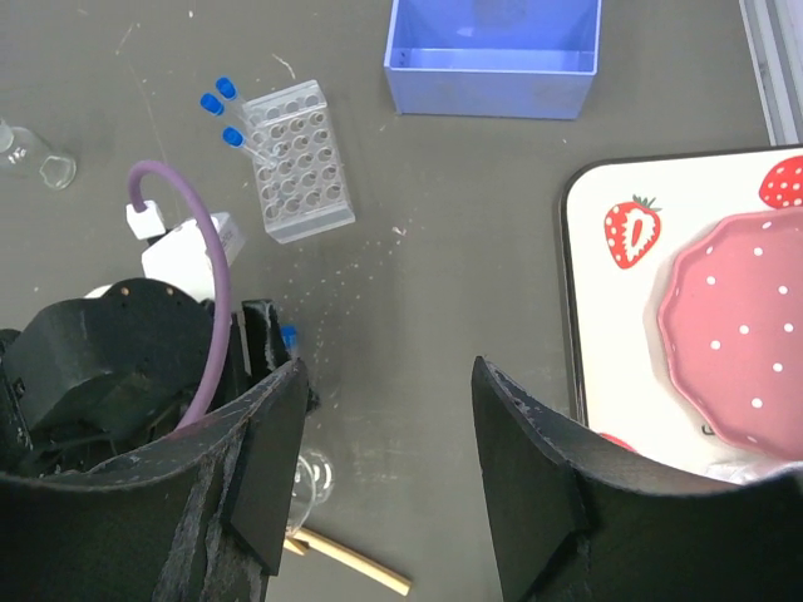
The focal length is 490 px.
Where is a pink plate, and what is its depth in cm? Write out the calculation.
Location: (732, 307)
Edges: (730, 217), (730, 443)
Apparent size = 443 - 217 = 226 px
Real size ≈ 17.5 cm
Distance = focal length × real size / apparent size = 490 × 17.5 / 226 = 37.9 cm
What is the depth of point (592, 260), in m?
0.412
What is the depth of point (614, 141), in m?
0.438
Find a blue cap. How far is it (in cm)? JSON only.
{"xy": [223, 84], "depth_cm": 40.2}
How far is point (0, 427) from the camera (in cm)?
20.6
